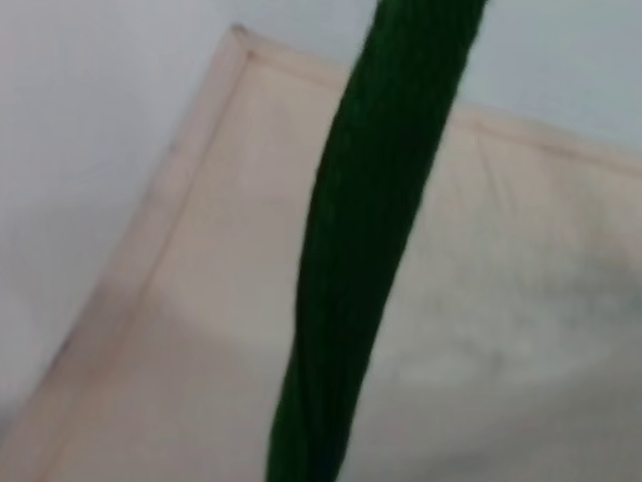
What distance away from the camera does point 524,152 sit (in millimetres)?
373

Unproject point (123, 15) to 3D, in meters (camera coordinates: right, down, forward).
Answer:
(-0.086, -0.099, 0.387)

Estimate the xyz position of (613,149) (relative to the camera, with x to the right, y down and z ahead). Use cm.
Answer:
(13.0, -4.1, 38.3)

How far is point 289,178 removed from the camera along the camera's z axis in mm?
342

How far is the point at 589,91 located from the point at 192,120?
188mm

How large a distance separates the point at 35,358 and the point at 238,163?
0.112m

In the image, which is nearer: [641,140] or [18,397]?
[18,397]

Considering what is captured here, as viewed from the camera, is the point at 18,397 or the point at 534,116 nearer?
the point at 18,397

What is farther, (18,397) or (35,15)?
(35,15)

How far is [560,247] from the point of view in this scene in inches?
13.54

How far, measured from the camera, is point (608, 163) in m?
0.377

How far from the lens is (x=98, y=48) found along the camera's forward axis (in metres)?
0.372

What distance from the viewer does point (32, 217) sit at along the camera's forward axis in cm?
31.4

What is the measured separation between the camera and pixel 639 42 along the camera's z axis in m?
0.438

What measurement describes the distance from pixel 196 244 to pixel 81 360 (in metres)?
0.059

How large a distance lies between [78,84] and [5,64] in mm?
30

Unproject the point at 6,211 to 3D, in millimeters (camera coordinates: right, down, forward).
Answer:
(-110, -11, 314)

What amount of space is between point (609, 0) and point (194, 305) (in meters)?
0.290

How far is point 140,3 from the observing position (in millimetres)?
394

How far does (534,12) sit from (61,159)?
24.6cm

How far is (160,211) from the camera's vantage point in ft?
1.056
